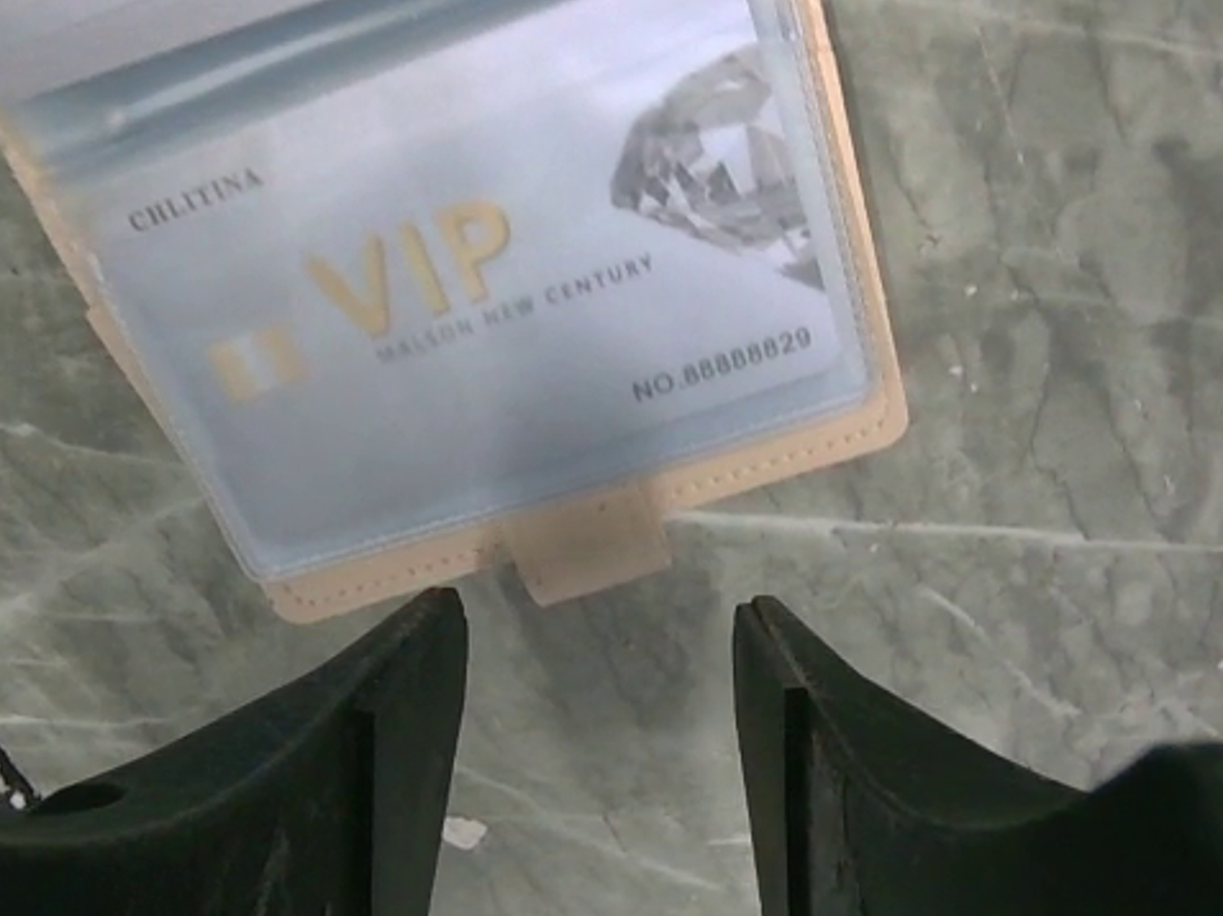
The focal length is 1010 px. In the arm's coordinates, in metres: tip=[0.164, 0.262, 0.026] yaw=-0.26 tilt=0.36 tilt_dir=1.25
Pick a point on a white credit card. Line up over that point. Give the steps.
White credit card: at (421, 293)
Spot straight below the gripper: (615, 568)
Offset right in the picture ≈ -0.024 m
Offset up in the picture ≈ 0.045 m
Picture right, in the arm's axes = (cos(yaw), sin(yaw)) = (cos(-0.26), sin(-0.26)) = (0.966, -0.257)
Picture up, in the arm's axes = (-sin(yaw), cos(yaw)) = (0.257, 0.966)
Move = offset right × picture right + offset up × picture up = -0.024 × (0.966, -0.257) + 0.045 × (0.257, 0.966) = (-0.012, 0.050) m
Goal = tip + move = (0.164, 0.262) + (-0.012, 0.050) = (0.152, 0.312) m
Length of the move = √((-0.012)² + 0.050²) = 0.051 m
Lined up already (within 0.02 m)? 0.051 ≥ 0.02, so no
